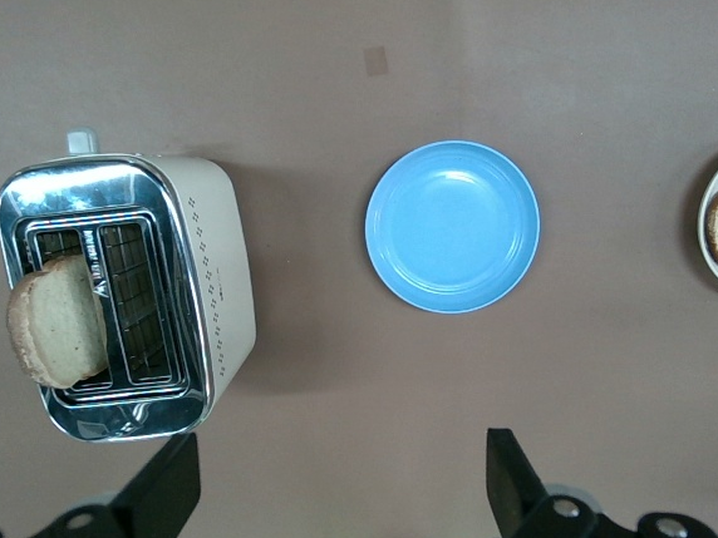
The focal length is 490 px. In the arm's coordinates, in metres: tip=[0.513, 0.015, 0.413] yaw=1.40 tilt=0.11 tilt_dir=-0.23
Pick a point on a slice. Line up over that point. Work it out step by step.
Slice: at (55, 324)
Where the gripper would land: (369, 242)
Error right in the image ≈ -0.247 m
Error up in the image ≈ -0.029 m
Image right, in the arm's axes = (cos(yaw), sin(yaw)) = (cos(1.40), sin(1.40)) = (0.170, 0.985)
Image up, in the arm's axes = (-sin(yaw), cos(yaw)) = (-0.985, 0.170)
Move = error right · image right + error up · image up = -0.247 · (0.170, 0.985) + (-0.029) · (-0.985, 0.170) = (-0.013, -0.248) m
Target = tip + move = (0.513, 0.015) + (-0.013, -0.248) = (0.500, -0.233) m
Length of the move = √((-0.013)² + (-0.248)²) = 0.248 m
Already lined up (within 0.02 m)? 0.248 ≥ 0.02, so no
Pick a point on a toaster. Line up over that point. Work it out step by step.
Toaster: at (153, 223)
Where the gripper would land: (369, 242)
Error right in the image ≈ -0.170 m
Error up in the image ≈ 0.046 m
Image right, in the arm's axes = (cos(yaw), sin(yaw)) = (cos(1.40), sin(1.40)) = (0.170, 0.985)
Image up, in the arm's axes = (-sin(yaw), cos(yaw)) = (-0.985, 0.170)
Move = error right · image right + error up · image up = -0.170 · (0.170, 0.985) + 0.046 · (-0.985, 0.170) = (-0.074, -0.160) m
Target = tip + move = (0.513, 0.015) + (-0.074, -0.160) = (0.439, -0.145) m
Length of the move = √((-0.074)² + (-0.160)²) = 0.176 m
Already lined up (within 0.02 m)? 0.176 ≥ 0.02, so no
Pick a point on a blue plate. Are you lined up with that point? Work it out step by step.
Blue plate: at (452, 226)
Where the gripper would land: (369, 242)
Error right in the image ≈ 0.095 m
Error up in the image ≈ 0.014 m
Image right, in the arm's axes = (cos(yaw), sin(yaw)) = (cos(1.40), sin(1.40)) = (0.170, 0.985)
Image up, in the arm's axes = (-sin(yaw), cos(yaw)) = (-0.985, 0.170)
Move = error right · image right + error up · image up = 0.095 · (0.170, 0.985) + 0.014 · (-0.985, 0.170) = (0.002, 0.096) m
Target = tip + move = (0.513, 0.015) + (0.002, 0.096) = (0.515, 0.111) m
Length of the move = √(0.002² + 0.096²) = 0.096 m
Lined up (within 0.02 m)? 0.096 ≥ 0.02, so no
